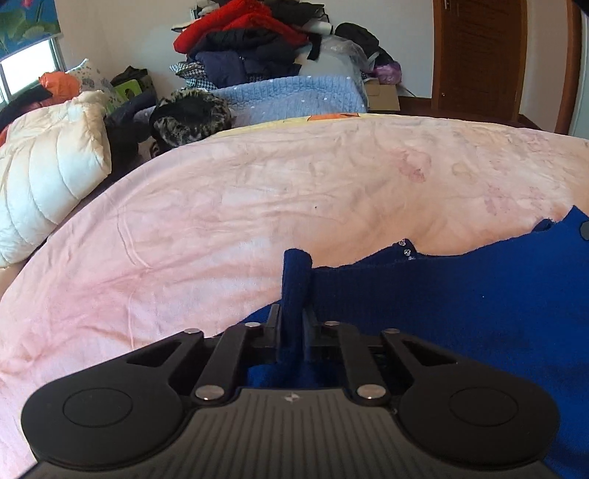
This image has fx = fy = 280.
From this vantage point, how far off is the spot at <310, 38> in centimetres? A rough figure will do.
Close to 123 cm.
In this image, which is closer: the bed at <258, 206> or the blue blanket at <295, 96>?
I'd say the bed.
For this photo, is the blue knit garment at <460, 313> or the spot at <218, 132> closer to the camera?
the blue knit garment at <460, 313>
